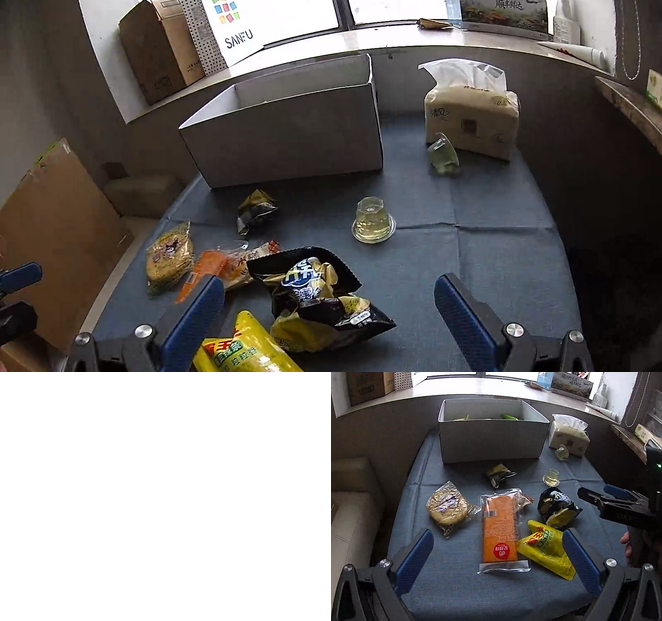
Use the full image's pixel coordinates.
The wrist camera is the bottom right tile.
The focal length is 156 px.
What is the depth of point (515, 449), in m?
0.426
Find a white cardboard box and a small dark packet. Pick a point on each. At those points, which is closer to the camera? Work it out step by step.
White cardboard box: at (493, 442), depth ≈ 39.3 cm
Small dark packet: at (498, 473), depth ≈ 35.3 cm
Comparison: 35.3 < 39.3
Closer: small dark packet
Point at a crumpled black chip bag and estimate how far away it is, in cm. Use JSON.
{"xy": [556, 507], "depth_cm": 28.8}
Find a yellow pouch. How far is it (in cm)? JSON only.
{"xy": [546, 551], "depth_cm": 24.4}
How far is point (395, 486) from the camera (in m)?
0.731
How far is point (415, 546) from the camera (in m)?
0.083
